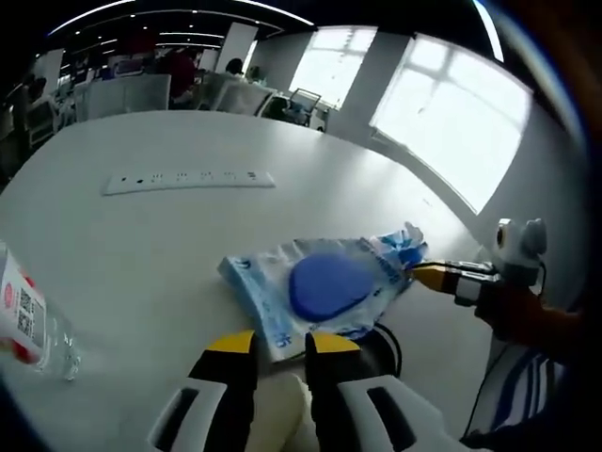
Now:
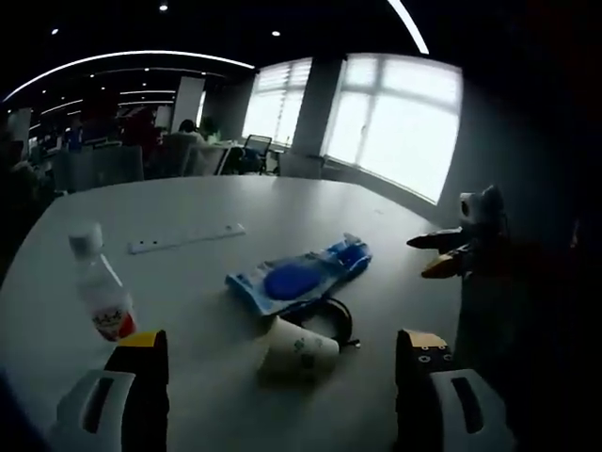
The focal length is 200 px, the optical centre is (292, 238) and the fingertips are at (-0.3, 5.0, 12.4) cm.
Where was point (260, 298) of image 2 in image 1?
[272, 316]
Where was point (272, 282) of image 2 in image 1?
[299, 283]
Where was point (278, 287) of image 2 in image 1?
[310, 294]
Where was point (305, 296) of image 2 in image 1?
[348, 317]
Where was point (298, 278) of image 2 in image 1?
[343, 281]
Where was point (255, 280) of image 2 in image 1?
[273, 272]
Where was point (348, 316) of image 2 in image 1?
[397, 366]
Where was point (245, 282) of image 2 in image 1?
[255, 274]
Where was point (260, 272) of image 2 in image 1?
[284, 258]
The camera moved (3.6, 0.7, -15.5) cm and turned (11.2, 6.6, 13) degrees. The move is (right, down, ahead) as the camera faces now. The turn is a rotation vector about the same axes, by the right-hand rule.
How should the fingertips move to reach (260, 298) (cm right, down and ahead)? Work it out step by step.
Match in image 1: (272, 316)
Lens distortion: small
Corrected for the turn = (272, 316) rotated by (-11.2, -6.6, -13) degrees = (270, 372)
Shift in y = 372 − 298 = 74 px
Pixels from centre = 372 − 238 = 134 px
Depth = (focal length × move down − pixels from centre × move ahead) ÷ shift = (200 × 0.7 − 134 × (-15.5)) ÷ 74 = (140 − (-2077)) ÷ 74 = 2217 ÷ 74 = 30.0 cm
Right of the camera ≈ -5.1 cm
Down from the camera ≈ 9.4 cm
From the fingertips = (right, down, depth) − fingertips = (-5.1, 9.4, 30.0) − (-0.3, 5.0, 12.4) = (-4.8, 4.4, 17.6) cm
Between the fingers? no
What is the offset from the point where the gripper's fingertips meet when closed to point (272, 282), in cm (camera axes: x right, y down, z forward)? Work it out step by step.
Match in image 1: (299, 283)
Lens distortion: small
Corrected for the turn = (299, 283) rotated by (-11.2, -6.6, -13) degrees = (291, 326)
Shift in y = 326 − 282 = 44 px
Pixels from centre = 326 − 238 = 88 px
Depth = (focal length × move down − pixels from centre × move ahead) ÷ shift = (200 × 0.7 − 88 × (-15.5)) ÷ 44 = (140 − (-1364)) ÷ 44 = 1504 ÷ 44 = 34.2 cm
Right of the camera ≈ -3.5 cm
Down from the camera ≈ 7.7 cm
From the fingertips = (right, down, depth) − fingertips = (-3.5, 7.7, 34.2) − (-0.3, 5.0, 12.4) = (-3.2, 2.7, 21.8) cm
Between the fingers? no
